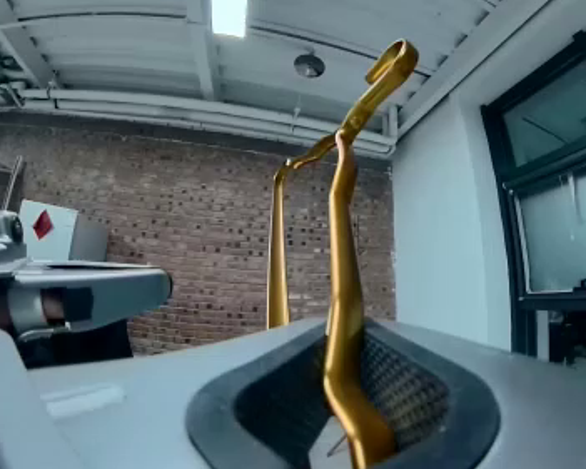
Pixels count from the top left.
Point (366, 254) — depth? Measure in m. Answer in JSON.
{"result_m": 2.308}

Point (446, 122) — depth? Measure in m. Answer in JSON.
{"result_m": 1.597}

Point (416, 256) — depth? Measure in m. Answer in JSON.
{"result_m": 1.969}

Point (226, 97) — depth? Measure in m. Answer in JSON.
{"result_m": 2.299}

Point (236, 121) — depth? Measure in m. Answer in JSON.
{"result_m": 2.078}

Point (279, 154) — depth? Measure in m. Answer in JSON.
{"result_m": 2.383}

